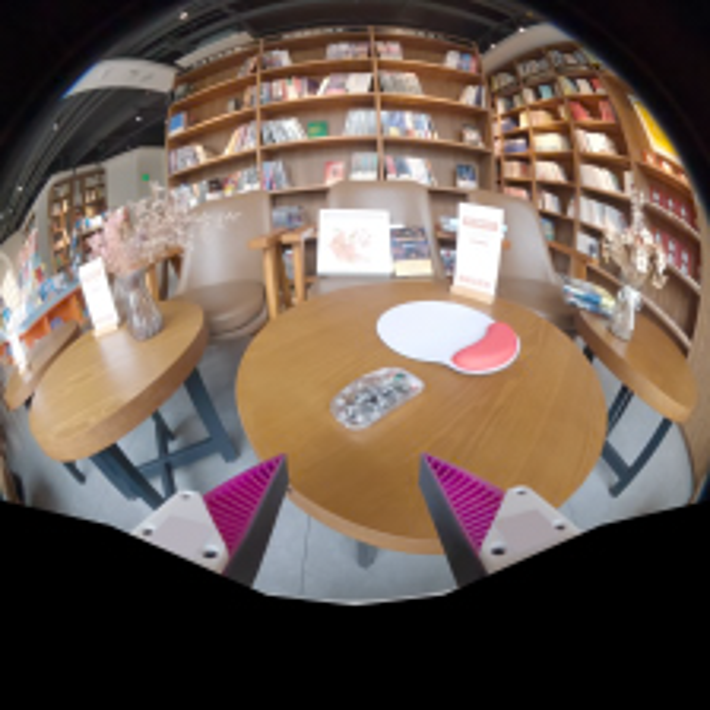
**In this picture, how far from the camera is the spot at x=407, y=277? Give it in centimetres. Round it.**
Approximately 105 centimetres.

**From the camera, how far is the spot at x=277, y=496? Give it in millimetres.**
Roughly 126 millimetres.

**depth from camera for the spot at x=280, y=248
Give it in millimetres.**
The camera is 1128 millimetres from the spot at x=280, y=248.

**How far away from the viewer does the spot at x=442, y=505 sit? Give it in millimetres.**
I'd say 106 millimetres.

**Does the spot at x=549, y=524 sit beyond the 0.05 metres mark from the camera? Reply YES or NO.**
YES.

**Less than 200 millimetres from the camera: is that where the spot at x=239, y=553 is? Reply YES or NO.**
YES.

